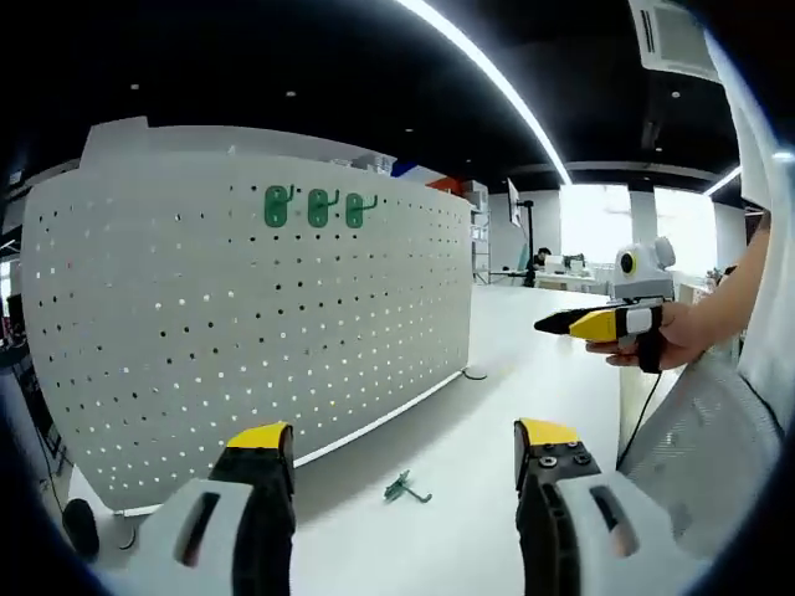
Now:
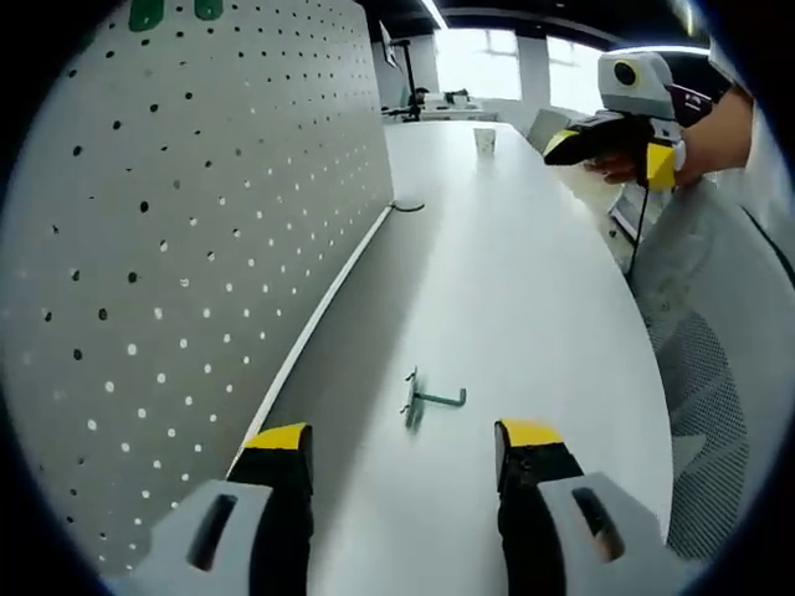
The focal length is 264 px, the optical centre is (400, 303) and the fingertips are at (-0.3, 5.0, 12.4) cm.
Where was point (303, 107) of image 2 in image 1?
[400, 277]
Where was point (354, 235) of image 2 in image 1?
[418, 388]
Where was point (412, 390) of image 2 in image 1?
[400, 480]
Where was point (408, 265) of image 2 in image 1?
[447, 418]
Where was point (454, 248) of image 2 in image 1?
[486, 415]
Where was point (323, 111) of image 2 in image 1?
[417, 281]
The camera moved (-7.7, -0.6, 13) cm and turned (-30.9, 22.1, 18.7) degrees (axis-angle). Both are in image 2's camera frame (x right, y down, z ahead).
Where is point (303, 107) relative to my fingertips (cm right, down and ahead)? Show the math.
In image 1: (400, 277)
Lens distortion: too large to triangulate
Estimated depth ≈ 17.6 cm
Right of the camera ≈ -8.7 cm
Down from the camera ≈ -17.6 cm
Offset = (right, down, depth) − fingertips = (-8.7, -17.6, 17.6) − (-0.3, 5.0, 12.4) = (-8.4, -22.6, 5.2) cm
Between the fingers? no
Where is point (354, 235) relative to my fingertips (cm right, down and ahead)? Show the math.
In image 1: (418, 388)
Lens distortion: too large to triangulate
Estimated depth ≈ 32.0 cm
Right of the camera ≈ -5.8 cm
Down from the camera ≈ -8.5 cm
Offset = (right, down, depth) − fingertips = (-5.8, -8.5, 32.0) − (-0.3, 5.0, 12.4) = (-5.5, -13.5, 19.6) cm
Between the fingers? no
